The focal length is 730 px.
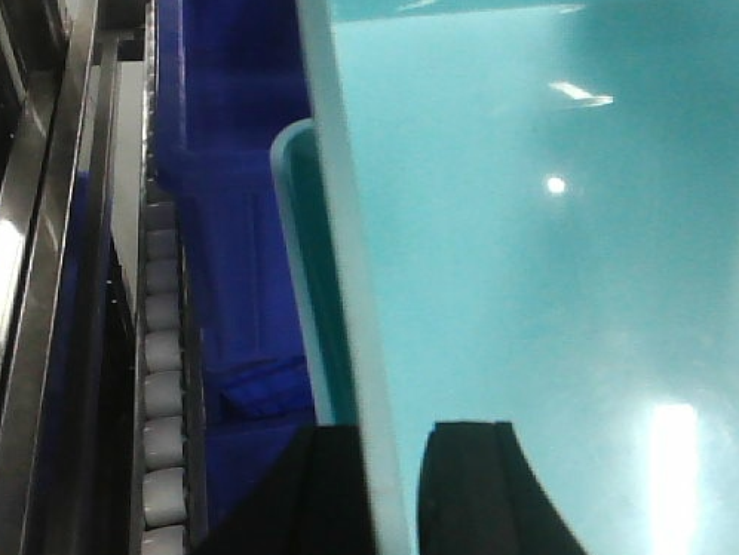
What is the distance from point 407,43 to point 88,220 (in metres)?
0.444

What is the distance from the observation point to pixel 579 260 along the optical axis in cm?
21.6

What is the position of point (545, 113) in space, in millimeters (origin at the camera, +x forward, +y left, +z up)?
(220, -53, 50)

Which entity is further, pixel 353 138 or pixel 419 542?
pixel 353 138

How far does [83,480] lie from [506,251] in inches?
13.94

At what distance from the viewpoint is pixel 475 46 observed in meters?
0.224

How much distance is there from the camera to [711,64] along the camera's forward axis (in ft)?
0.743

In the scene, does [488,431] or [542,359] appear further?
[542,359]

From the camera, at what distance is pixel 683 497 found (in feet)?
0.658

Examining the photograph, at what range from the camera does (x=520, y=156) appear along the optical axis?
218 millimetres

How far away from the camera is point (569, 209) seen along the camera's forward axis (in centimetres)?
21.8

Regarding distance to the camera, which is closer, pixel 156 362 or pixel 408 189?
pixel 408 189

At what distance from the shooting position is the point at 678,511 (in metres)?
0.200

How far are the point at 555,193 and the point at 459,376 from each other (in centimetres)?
6.2

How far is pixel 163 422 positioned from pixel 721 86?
385 millimetres

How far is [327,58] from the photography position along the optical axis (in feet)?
0.404

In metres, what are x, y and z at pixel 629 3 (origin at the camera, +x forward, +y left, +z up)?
(0.230, -0.083, 0.087)

